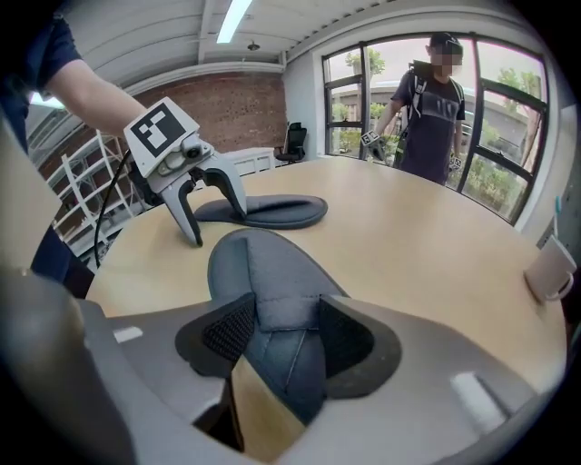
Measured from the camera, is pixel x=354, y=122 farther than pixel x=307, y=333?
Yes.

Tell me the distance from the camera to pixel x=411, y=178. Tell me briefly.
Estimated at 37.4 centimetres.

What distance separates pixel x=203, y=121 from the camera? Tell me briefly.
Depth: 207.2 centimetres.

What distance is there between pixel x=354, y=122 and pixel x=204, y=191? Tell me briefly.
~275.6 centimetres

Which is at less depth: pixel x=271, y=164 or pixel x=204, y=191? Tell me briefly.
Should be pixel x=204, y=191.

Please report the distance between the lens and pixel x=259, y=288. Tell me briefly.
Estimated at 10.1 centimetres.

